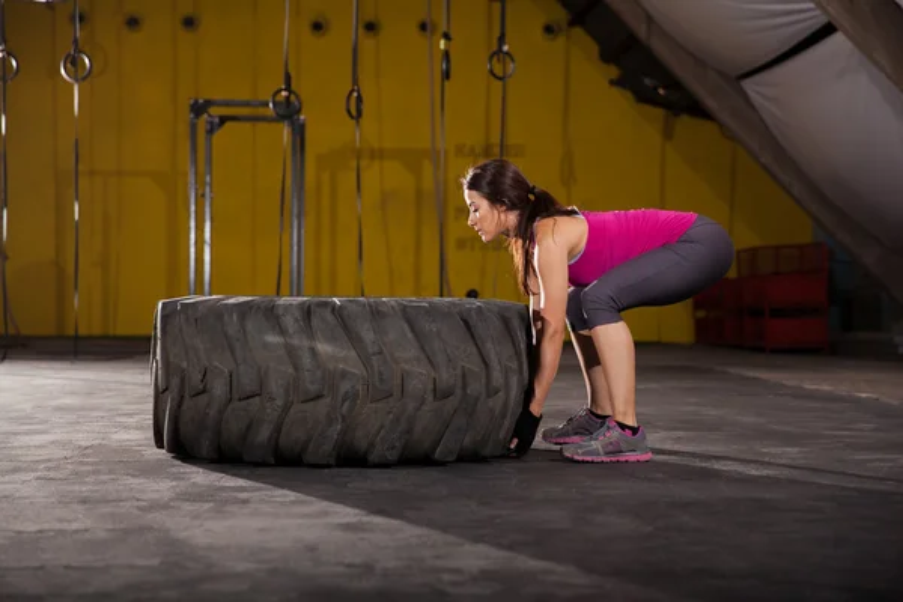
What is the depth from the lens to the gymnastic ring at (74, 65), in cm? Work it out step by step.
Edges: (72, 50), (72, 83)
Actual size across the line of sight ~ 16.9 cm
Size in pixels = 83 - 50 = 33 px
Focal length ~ 1100 px
Depth = focal length * actual size / size in pixels = 1100 * 16.9 / 33 = 563.3 cm
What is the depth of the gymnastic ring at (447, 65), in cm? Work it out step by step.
Edges: (446, 49), (446, 80)
Actual size across the line of sight ~ 15.6 cm
Size in pixels = 80 - 49 = 31 px
Depth = focal length * actual size / size in pixels = 1100 * 15.6 / 31 = 553.5 cm
